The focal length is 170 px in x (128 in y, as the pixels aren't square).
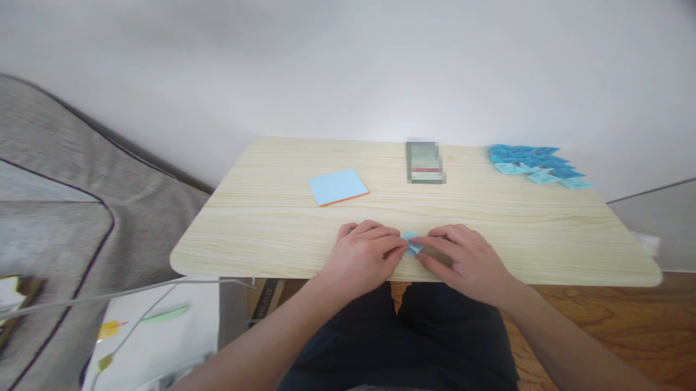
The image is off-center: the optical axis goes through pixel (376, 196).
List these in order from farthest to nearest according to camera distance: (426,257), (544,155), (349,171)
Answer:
1. (544,155)
2. (349,171)
3. (426,257)

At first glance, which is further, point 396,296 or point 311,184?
point 396,296

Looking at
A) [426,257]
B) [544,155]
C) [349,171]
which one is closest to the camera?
[426,257]

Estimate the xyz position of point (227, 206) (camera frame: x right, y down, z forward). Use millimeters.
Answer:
(-272, 24, 314)

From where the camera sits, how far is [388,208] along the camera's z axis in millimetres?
323

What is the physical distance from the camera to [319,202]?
0.324 metres

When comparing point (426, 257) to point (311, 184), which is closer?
point (426, 257)

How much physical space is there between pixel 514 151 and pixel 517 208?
0.204 meters

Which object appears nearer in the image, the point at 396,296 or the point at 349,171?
the point at 349,171

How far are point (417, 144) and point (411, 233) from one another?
0.270m

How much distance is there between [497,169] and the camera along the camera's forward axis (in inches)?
15.65

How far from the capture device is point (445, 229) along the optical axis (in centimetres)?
26.3

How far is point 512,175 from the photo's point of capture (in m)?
0.401

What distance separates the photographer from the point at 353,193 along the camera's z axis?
13.30 inches

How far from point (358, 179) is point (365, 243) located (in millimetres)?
191

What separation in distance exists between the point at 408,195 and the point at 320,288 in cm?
24.3

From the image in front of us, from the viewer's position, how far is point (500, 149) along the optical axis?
426 millimetres

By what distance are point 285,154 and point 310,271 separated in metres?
0.333

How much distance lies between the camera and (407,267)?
0.873 ft

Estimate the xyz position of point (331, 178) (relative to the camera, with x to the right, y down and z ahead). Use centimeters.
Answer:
(-9.3, -5.1, 35.7)

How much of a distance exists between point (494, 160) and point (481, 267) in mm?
340

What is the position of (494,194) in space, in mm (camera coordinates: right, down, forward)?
(251, -7, 367)

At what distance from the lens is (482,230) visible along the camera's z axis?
30.6 centimetres
